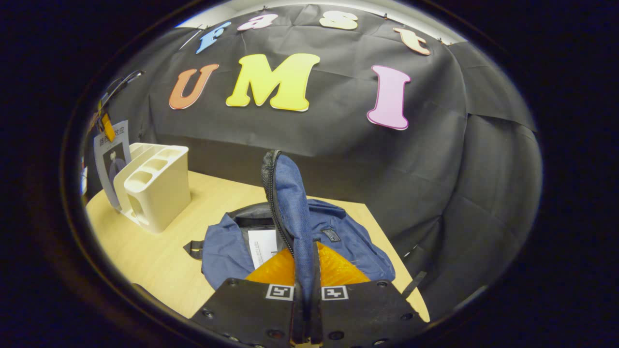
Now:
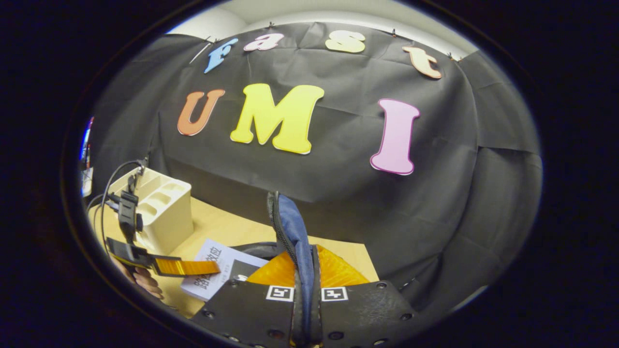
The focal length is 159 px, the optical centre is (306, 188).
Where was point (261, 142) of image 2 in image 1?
[258, 103]
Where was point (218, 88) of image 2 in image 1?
[212, 63]
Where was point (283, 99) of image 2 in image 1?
[279, 65]
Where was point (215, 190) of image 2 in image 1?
[211, 157]
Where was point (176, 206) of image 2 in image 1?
[172, 169]
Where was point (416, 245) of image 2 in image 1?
[416, 203]
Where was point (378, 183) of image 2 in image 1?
[375, 137]
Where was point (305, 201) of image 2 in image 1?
[305, 156]
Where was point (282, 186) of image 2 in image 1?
[281, 142]
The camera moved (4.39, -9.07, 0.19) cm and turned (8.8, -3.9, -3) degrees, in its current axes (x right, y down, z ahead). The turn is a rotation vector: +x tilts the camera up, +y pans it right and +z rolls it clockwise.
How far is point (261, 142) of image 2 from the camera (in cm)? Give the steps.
Match in image 1: (258, 103)
Lens distortion: too large to triangulate
Depth by eye ≈ 58.2 cm
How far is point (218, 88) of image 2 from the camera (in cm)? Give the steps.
Match in image 1: (212, 63)
Lens distortion: too large to triangulate
Depth by eye ≈ 53.9 cm
